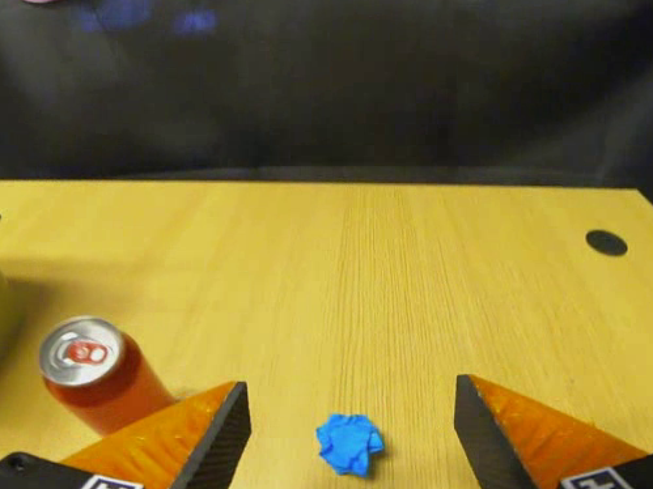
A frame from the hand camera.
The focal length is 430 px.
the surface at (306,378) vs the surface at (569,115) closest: The surface at (306,378).
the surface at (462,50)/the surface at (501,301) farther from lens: The surface at (462,50).
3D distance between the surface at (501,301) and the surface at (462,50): 16.2 inches.
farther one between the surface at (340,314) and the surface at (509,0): The surface at (509,0).
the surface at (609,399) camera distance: 9.1 inches.
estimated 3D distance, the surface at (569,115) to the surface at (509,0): 8.5 inches.
